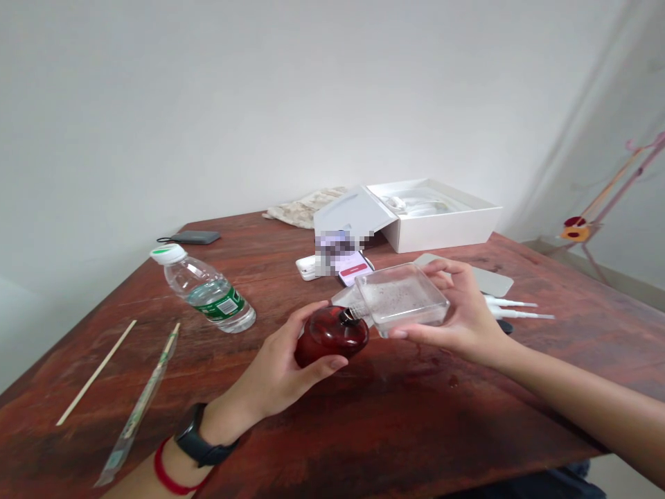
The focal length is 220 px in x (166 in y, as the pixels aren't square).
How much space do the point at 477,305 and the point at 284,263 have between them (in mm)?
431

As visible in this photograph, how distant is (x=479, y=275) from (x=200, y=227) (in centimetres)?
91.0

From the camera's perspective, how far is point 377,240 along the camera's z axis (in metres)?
0.562

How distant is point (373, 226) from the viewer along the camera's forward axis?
18.07 inches

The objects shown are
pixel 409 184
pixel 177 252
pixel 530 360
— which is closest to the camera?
pixel 530 360

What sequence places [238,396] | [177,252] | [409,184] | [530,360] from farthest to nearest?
[409,184]
[177,252]
[238,396]
[530,360]

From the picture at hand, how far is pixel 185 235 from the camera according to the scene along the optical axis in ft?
2.384

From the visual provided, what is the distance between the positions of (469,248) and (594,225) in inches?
39.26

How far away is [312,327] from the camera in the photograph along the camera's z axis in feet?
0.754

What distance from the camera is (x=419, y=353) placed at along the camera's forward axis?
0.996 ft

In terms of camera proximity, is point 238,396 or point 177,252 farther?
point 177,252

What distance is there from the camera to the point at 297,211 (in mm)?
755

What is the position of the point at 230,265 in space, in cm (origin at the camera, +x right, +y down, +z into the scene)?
(-26.6, 5.7, 56.5)

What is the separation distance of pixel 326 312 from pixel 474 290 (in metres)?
0.154

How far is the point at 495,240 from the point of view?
523 mm

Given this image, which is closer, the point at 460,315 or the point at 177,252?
the point at 460,315

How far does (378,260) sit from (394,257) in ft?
0.130

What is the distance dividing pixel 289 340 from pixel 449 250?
1.437ft

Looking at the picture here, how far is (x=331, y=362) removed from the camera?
0.207 meters

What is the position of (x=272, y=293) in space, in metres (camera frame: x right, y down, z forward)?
(-0.125, 0.122, 0.452)

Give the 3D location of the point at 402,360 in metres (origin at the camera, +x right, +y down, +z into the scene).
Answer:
(0.096, 0.203, 0.298)

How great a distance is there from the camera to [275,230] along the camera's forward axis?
2.425 ft
